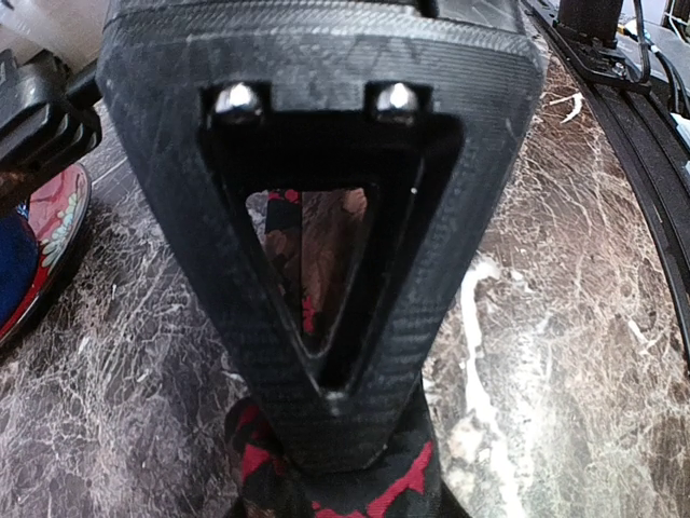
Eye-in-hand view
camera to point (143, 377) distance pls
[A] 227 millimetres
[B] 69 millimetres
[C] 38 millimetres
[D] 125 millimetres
[D] 125 millimetres
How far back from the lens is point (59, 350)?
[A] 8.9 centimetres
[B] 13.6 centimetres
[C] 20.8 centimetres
[B] 13.6 centimetres
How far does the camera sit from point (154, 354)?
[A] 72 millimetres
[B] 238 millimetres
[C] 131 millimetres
[C] 131 millimetres
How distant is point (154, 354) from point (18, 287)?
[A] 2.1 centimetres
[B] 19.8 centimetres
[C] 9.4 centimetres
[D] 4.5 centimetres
[C] 9.4 centimetres
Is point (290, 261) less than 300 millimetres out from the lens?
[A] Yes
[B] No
[A] Yes
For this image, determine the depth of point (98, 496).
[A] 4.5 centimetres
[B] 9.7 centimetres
[B] 9.7 centimetres
